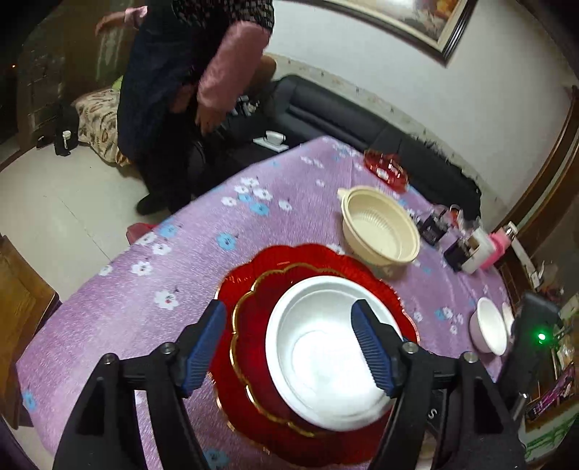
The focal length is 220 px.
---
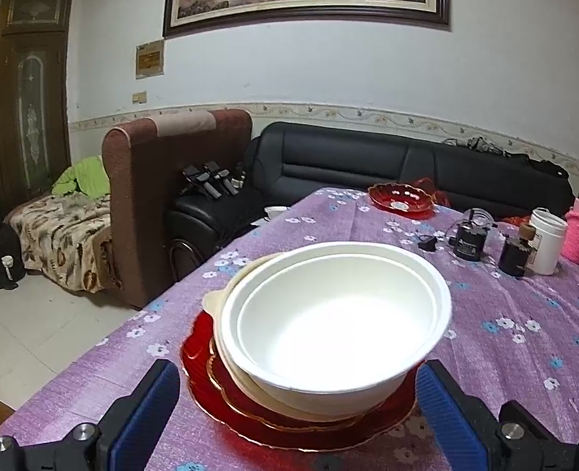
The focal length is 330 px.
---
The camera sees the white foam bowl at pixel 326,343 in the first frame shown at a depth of 198 mm.
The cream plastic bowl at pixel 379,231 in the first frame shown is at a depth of 371 mm.
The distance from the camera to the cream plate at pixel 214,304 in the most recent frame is 229 mm.
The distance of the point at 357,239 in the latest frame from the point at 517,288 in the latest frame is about 302 mm.
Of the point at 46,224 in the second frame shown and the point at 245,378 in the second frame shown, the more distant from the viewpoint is the point at 46,224 in the second frame shown.
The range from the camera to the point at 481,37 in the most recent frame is 1342 mm.
